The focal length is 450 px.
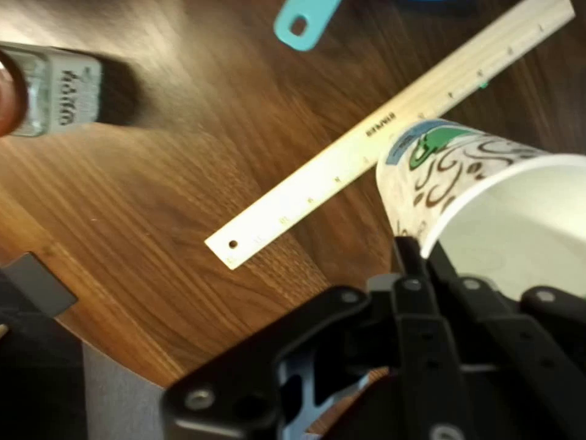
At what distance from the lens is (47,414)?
1.649m

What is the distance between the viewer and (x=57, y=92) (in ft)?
0.820

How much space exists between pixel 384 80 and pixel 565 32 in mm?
138

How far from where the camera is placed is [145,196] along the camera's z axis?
0.336 m

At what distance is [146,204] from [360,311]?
0.842 feet

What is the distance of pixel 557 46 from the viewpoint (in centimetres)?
31.4

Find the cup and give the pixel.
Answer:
(463, 165)

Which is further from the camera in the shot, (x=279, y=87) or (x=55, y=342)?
(x=55, y=342)

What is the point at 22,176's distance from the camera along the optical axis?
12.90 inches

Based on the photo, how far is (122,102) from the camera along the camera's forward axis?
1.032 ft

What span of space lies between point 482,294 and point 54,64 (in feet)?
0.777

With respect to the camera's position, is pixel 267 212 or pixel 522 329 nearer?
pixel 522 329

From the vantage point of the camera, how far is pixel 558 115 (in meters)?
0.331

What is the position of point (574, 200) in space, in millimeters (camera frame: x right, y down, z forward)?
(117, -8, 177)

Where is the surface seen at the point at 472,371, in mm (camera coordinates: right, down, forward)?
(39, 33, 94)

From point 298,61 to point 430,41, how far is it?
0.094 m

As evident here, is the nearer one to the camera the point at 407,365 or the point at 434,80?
the point at 407,365

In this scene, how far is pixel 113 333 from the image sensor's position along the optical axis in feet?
1.213
